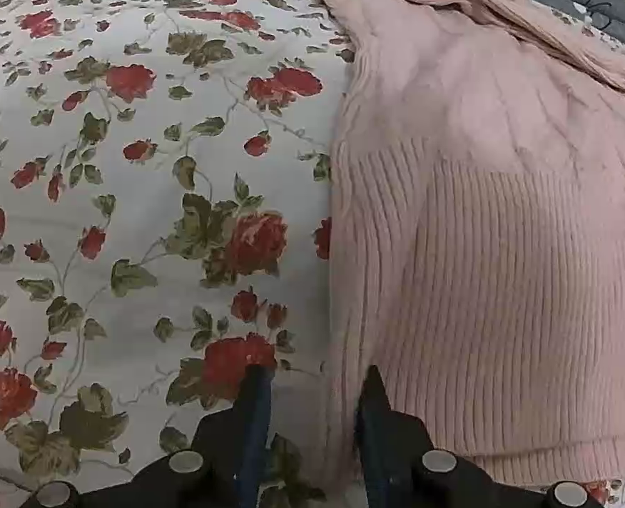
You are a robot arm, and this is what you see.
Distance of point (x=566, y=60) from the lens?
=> 272 mm
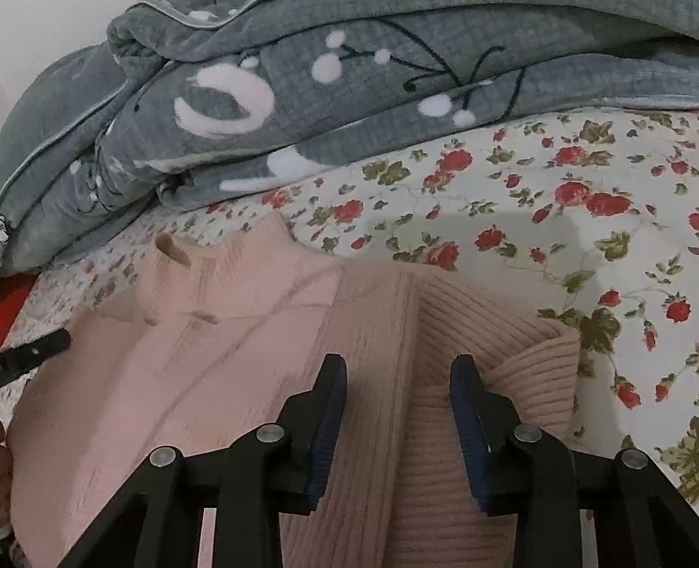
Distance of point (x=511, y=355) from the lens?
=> 117 mm
